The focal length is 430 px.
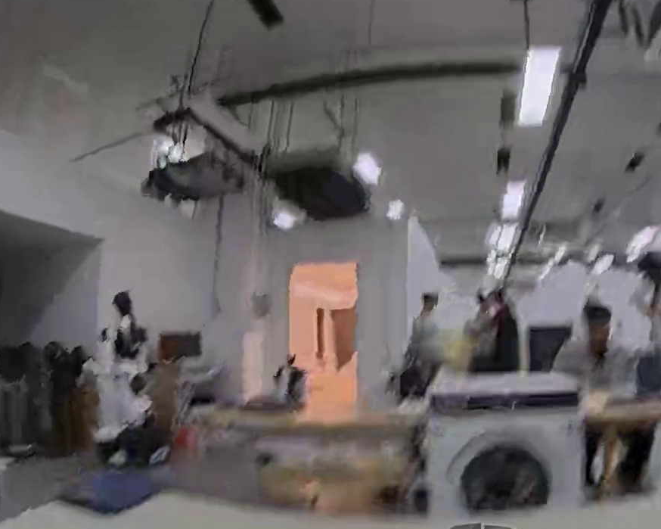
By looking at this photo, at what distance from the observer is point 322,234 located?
716.4 centimetres

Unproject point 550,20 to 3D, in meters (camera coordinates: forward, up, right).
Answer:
(4.804, 3.473, 2.619)

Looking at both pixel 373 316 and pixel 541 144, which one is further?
pixel 541 144

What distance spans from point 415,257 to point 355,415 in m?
5.56

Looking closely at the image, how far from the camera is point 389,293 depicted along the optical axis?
260.40 inches

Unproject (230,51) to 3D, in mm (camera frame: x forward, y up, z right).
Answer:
(6241, 3228, -1728)

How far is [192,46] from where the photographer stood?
19.925 feet

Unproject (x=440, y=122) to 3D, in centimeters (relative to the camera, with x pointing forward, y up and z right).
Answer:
(795.8, 278.2, 196.0)

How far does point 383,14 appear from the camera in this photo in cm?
532.7

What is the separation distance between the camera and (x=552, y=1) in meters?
4.46

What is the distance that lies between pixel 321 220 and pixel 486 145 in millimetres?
4000

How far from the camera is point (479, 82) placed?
21.584ft

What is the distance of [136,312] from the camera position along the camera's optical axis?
545.3 cm

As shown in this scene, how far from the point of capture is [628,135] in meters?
7.09

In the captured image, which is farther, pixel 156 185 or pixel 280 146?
pixel 280 146

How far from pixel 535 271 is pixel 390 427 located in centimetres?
802.1

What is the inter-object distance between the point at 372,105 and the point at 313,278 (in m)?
3.30

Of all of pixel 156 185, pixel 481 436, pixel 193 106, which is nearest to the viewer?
pixel 481 436

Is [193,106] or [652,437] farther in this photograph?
[193,106]

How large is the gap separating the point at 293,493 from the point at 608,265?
9043 millimetres

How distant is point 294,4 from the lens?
5225 mm

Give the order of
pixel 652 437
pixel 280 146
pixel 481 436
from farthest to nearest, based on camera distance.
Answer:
pixel 280 146
pixel 652 437
pixel 481 436

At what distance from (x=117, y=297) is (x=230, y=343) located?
277.7cm
